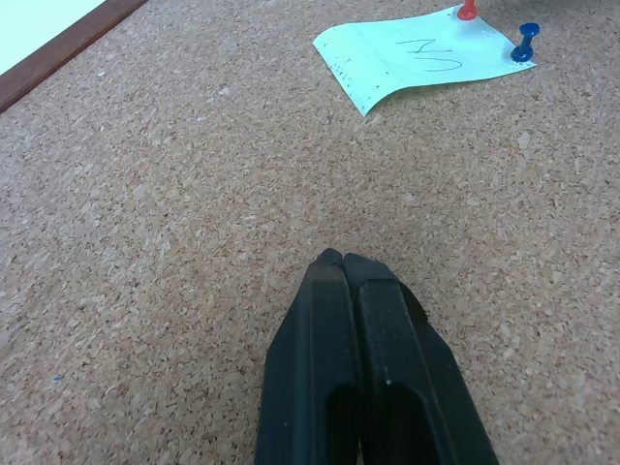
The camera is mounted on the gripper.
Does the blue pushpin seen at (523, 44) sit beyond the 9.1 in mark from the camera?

no

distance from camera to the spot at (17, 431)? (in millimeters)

About 90 mm from the camera.

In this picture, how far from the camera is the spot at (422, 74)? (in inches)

5.7 in.

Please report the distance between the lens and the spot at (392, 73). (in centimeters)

14.7 cm from the camera.

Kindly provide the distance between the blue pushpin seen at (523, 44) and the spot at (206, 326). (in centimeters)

Approximately 15.3 cm.

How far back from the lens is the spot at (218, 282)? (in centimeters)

The camera is 10.7 cm from the spot at (218, 282).

